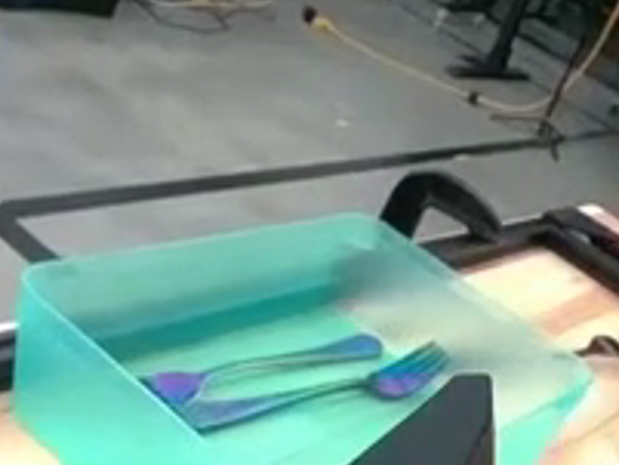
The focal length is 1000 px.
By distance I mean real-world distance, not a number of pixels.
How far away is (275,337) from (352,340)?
48 mm

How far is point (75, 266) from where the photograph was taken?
0.458 meters

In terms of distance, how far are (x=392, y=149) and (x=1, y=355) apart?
2.905m

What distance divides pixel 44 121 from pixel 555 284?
2.112 m

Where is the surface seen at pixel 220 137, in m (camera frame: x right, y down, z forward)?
(-0.237, -0.272, 2.961)

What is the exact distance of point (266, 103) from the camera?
3.343m

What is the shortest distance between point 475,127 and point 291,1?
1.206 metres

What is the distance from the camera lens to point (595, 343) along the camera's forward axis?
0.721 metres

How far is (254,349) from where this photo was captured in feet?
1.839

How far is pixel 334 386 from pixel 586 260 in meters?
0.374

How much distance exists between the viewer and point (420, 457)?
3.28 inches

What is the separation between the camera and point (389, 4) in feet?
16.243

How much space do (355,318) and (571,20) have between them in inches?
158.19

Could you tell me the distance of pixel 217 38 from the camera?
377.5 centimetres

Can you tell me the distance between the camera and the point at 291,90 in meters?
3.515

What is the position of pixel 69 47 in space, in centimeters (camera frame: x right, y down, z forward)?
(-69.5, -55.4, 319.9)

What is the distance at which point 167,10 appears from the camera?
12.744 feet

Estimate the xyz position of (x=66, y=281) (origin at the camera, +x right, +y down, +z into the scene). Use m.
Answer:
(-0.101, 0.021, 0.457)
